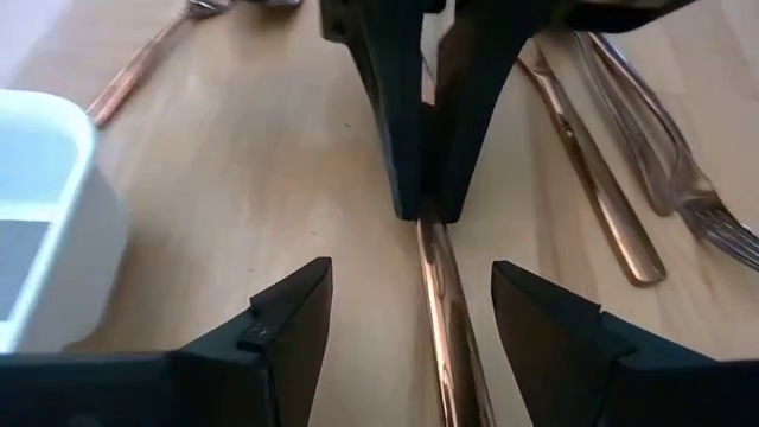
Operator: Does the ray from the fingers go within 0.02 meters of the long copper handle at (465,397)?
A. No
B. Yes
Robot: A
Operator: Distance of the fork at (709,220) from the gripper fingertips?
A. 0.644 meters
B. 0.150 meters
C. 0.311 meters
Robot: B
